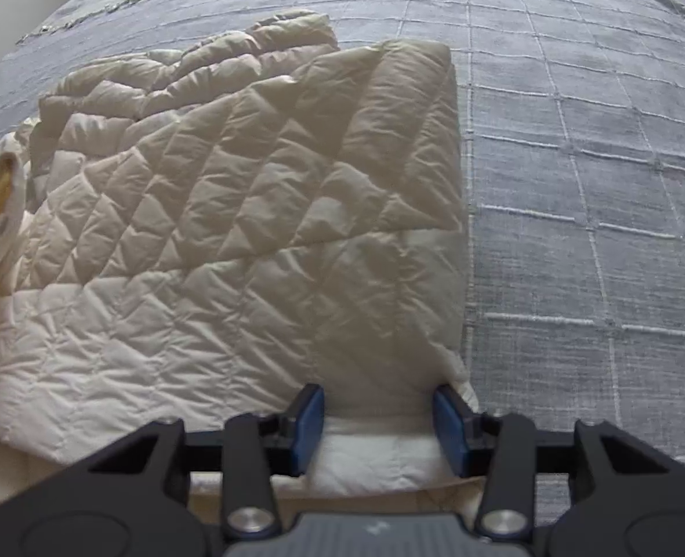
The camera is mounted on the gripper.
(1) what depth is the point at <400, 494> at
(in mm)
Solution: ~129 millimeters
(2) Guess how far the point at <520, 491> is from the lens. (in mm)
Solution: ~60 millimeters
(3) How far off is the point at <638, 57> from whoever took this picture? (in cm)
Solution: ~34.6 centimeters
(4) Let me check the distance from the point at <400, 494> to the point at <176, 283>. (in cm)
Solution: ~11.8 centimeters
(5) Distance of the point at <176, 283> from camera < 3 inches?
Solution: no
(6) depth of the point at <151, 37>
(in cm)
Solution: ~50.8 centimeters
